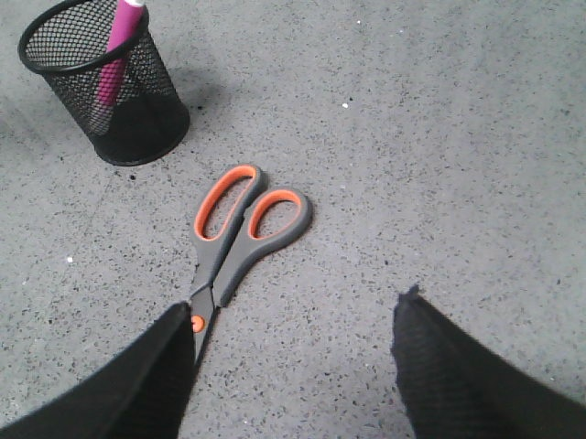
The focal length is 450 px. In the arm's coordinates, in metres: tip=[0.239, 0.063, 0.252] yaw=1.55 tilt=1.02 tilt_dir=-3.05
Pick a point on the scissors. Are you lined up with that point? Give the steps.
Scissors: pixel (226, 255)
Going straight down, the gripper lands at: (352, 437)
Gap right in the image ~ -0.069 m
Gap up in the image ~ 0.108 m
Image right, in the arm's axes = (cos(yaw), sin(yaw)) = (cos(1.55), sin(1.55)) = (0.021, 1.000)
Image up, in the arm's axes = (-sin(yaw), cos(yaw)) = (-1.000, 0.021)
Move = gap right * image right + gap up * image up = -0.069 * (0.021, 1.000) + 0.108 * (-1.000, 0.021) = (-0.109, -0.067) m
New position = tip + move = (0.239, 0.063) + (-0.109, -0.067) = (0.130, -0.004) m
Distance to move = sqrt((-0.109)**2 + (-0.067)**2) = 0.128 m
Lined up (within 0.02 m)? 0.128 >= 0.02, so no
